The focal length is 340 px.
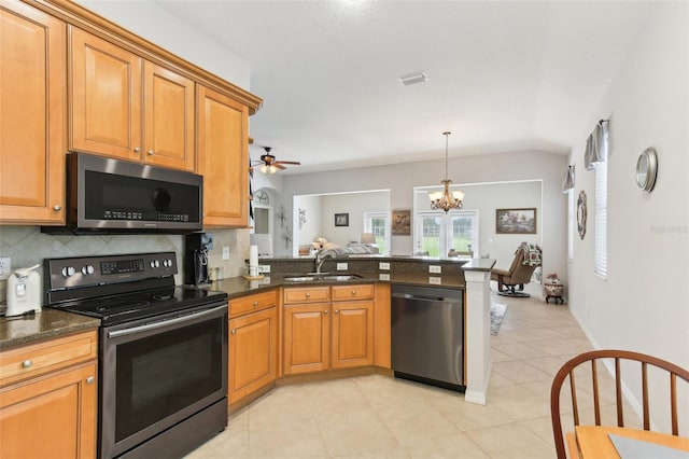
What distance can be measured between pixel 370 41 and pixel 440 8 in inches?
24.2

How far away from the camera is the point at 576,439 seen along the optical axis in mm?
1000

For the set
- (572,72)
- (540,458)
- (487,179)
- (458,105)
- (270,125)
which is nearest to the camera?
(540,458)

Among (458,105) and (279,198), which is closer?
(458,105)

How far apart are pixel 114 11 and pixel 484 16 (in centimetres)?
246

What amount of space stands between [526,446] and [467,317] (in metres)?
0.89

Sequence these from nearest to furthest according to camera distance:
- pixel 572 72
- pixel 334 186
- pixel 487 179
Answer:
pixel 572 72 → pixel 487 179 → pixel 334 186

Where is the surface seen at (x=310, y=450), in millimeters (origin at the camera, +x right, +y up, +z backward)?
(-202, -1318, -2051)

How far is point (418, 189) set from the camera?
7539 mm

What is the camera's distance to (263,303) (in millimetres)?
2646

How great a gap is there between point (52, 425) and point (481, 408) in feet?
8.32

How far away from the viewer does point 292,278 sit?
3166 millimetres

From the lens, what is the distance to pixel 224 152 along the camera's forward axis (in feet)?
8.68

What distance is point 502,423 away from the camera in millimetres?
2338

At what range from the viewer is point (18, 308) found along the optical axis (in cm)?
166

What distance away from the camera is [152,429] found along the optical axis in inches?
71.4

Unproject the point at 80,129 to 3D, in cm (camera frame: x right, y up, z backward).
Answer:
(-136, 51, -177)

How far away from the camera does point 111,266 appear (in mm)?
2113

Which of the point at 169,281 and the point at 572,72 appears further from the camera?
the point at 572,72

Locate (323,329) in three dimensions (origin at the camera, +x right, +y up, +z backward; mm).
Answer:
(-180, -852, -2943)

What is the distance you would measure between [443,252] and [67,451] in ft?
31.4

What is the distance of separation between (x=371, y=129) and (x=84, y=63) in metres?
3.89

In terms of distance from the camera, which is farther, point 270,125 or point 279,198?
point 279,198
